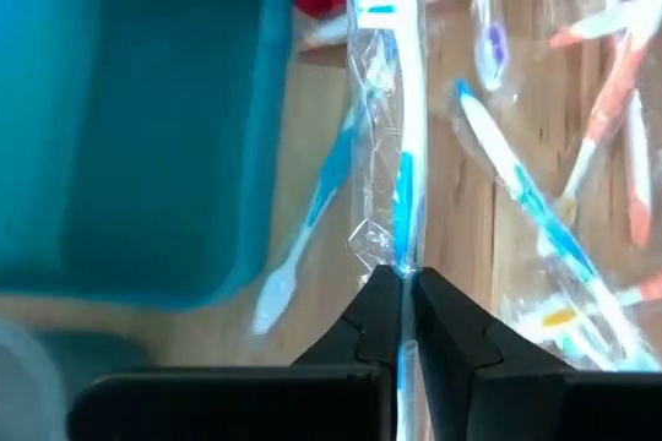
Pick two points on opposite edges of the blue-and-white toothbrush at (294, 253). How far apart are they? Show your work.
True size ≈ 12.1 cm
Edges: (257, 335), (355, 124)
Size in the image = √((355 - 257)² + (335 - 124)²) = 233 px
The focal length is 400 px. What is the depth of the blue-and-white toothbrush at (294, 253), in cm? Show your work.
Depth = focal length · true size / size in the image = 400 · 12.1 / 233 = 20.8 cm
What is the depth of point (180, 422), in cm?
3.6
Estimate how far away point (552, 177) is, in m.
0.210
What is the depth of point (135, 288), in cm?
20.0
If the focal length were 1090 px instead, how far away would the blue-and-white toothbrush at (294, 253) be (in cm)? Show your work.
Depth = focal length · true size / size in the image = 1090 · 12.1 / 233 = 56.6 cm
